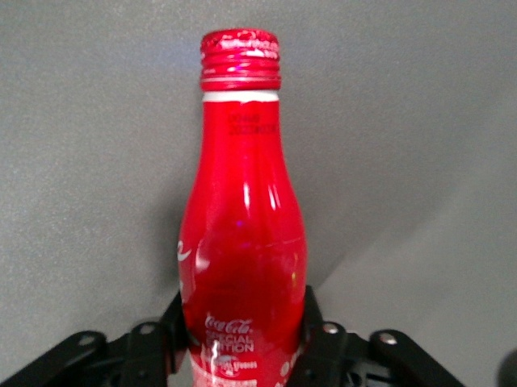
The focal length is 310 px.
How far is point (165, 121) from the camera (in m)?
0.13
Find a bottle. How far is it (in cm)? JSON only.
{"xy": [243, 246], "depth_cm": 10.3}
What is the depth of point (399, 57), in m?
0.14
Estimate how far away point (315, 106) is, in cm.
14.1
